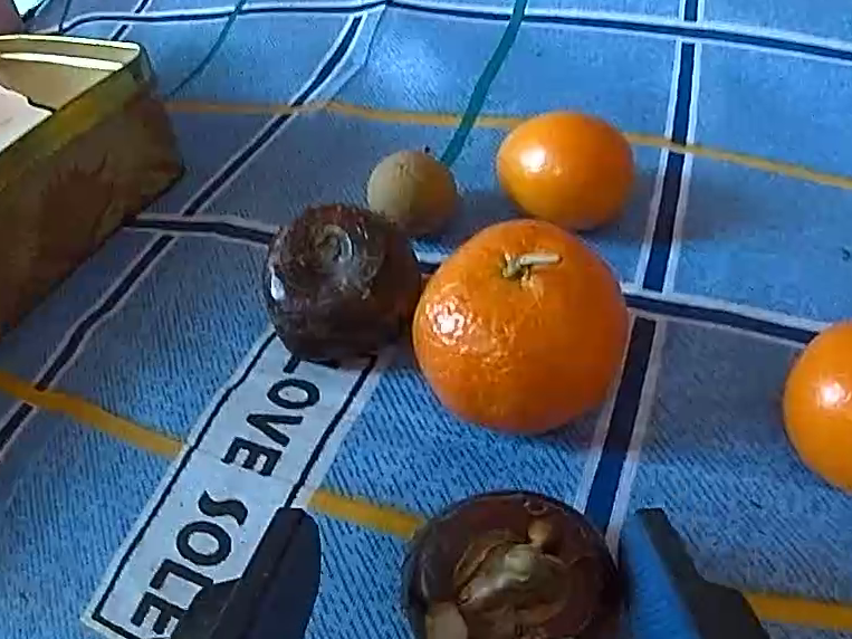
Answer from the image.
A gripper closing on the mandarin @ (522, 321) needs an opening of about 4.4 centimeters.
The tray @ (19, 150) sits 17.4 centimeters from the camera.
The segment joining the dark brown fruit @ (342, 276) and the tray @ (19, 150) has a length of 11.8 centimeters.
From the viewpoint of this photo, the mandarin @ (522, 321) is 13.3 centimeters away.
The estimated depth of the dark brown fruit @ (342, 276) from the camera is 16.3 centimeters.
